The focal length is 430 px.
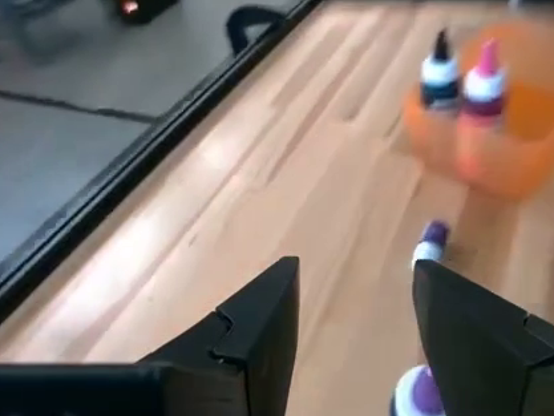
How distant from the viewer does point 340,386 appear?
27.2 cm

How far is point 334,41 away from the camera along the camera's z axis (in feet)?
2.008

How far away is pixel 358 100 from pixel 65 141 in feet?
7.091

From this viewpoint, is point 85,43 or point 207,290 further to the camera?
point 85,43

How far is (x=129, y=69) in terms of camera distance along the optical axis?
2.786 m

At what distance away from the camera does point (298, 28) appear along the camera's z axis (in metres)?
0.671

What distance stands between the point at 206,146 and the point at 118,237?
0.459ft

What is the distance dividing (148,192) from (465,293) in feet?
1.366

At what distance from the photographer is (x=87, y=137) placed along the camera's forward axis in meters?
2.289

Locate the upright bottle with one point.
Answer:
(419,403)

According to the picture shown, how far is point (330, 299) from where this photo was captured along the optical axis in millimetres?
318

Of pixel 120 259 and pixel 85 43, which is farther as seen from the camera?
pixel 85 43

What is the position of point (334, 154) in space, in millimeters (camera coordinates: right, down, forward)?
(59, -54, 433)

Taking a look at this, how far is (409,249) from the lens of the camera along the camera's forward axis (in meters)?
0.332

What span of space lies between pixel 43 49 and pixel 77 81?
76.9 centimetres

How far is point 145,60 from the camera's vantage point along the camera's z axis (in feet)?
9.314

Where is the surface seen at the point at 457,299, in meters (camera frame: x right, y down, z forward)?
(0.034, 0.017, 0.079)

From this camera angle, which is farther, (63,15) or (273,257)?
(63,15)
